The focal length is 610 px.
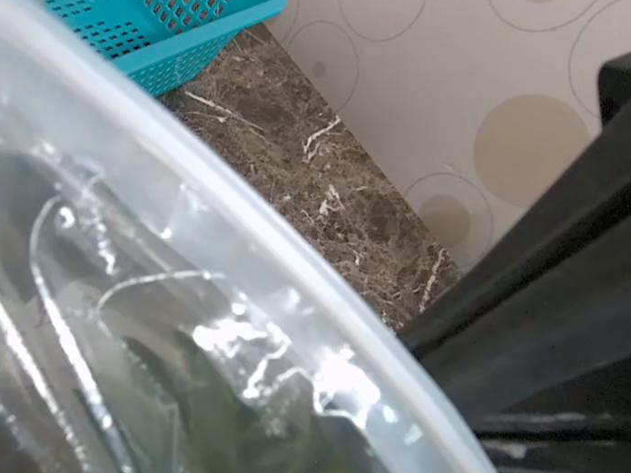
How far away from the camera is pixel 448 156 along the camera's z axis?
2.350ft

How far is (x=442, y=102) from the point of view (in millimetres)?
704

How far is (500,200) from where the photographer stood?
70.0cm

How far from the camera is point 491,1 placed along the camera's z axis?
651 millimetres

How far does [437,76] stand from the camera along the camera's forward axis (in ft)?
2.30
